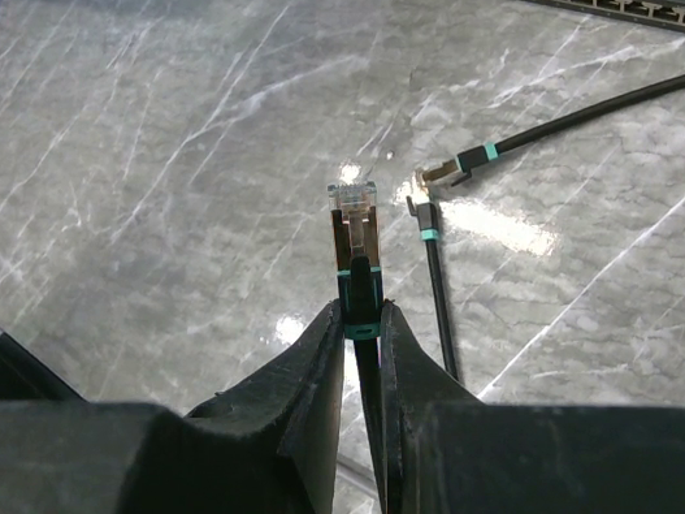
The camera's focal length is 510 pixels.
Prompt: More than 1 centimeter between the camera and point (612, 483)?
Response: Yep

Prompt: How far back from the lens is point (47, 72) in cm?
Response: About 51 centimeters.

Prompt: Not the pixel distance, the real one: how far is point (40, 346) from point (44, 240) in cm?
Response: Around 9 centimeters.

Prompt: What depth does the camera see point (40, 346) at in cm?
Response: Point (40, 346) sits about 45 centimeters away.

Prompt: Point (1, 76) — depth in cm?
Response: About 55 centimeters.

